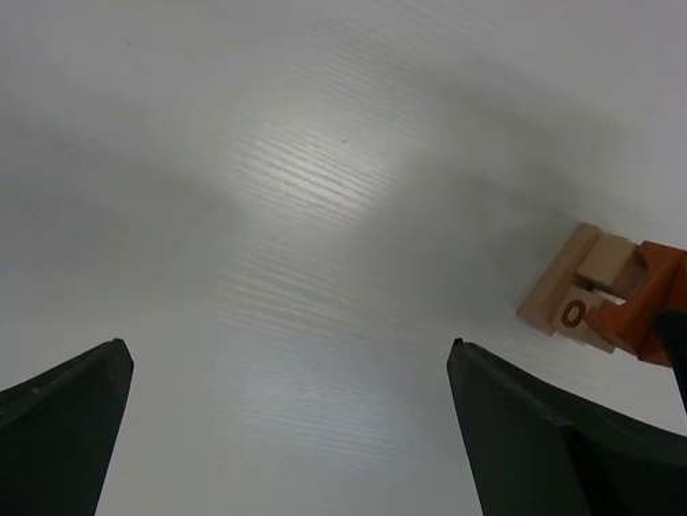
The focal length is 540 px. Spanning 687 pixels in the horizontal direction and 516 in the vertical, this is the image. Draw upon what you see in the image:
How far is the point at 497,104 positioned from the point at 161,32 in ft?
0.620

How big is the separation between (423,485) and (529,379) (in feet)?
0.991

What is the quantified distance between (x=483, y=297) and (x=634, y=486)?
0.294 metres

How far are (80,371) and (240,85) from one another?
0.194 metres

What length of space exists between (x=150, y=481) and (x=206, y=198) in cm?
17.3

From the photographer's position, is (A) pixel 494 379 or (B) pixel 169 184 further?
(B) pixel 169 184

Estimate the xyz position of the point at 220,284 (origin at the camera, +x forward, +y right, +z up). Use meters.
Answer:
(0.293, -0.068, -0.015)

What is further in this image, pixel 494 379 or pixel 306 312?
pixel 306 312

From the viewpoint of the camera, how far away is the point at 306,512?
1.154 feet

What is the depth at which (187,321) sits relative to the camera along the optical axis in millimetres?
292

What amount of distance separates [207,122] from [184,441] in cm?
18.3

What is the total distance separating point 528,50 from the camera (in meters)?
0.320

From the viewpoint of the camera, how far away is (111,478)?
30.0 centimetres

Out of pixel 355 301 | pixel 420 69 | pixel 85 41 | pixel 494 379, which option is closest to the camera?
pixel 494 379

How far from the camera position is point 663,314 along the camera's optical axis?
0.891 ft

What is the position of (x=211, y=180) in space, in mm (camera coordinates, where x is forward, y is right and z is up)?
(278, -69, 40)

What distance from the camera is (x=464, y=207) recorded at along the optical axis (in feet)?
1.088

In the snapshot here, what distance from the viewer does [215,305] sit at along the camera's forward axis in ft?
0.968

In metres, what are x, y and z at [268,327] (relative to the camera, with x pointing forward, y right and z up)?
(0.309, -0.044, -0.040)

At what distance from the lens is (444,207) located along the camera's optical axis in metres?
0.327

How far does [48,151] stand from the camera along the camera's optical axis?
25.0 centimetres

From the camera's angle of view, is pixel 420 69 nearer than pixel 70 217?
No

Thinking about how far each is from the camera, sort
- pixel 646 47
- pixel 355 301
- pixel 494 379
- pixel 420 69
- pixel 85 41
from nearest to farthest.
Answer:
pixel 494 379
pixel 85 41
pixel 420 69
pixel 355 301
pixel 646 47
